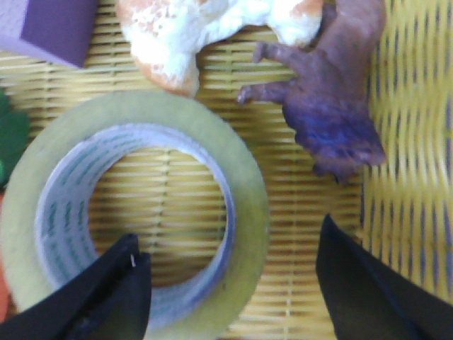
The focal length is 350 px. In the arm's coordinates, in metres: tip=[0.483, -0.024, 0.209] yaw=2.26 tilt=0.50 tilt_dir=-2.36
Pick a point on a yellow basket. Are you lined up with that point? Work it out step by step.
Yellow basket: at (397, 205)
Spot straight below the gripper: (236, 248)
Offset right in the picture ≈ 0.077 m
Offset up in the picture ≈ 0.017 m
Picture right, in the arm's axes = (cos(yaw), sin(yaw)) = (cos(2.26), sin(2.26)) = (-0.636, 0.772)
Picture up, in the arm's axes = (-sin(yaw), cos(yaw)) = (-0.772, -0.636)
Move = offset right · picture right + offset up · picture up = 0.077 · (-0.636, 0.772) + 0.017 · (-0.772, -0.636) = (-0.062, 0.049) m
New position = tip + move = (0.483, -0.024) + (-0.062, 0.049) = (0.421, 0.025) m
Distance to move = √((-0.062)² + 0.049²) = 0.079 m
Lined up (within 0.02 m)? 0.079 ≥ 0.02, so no
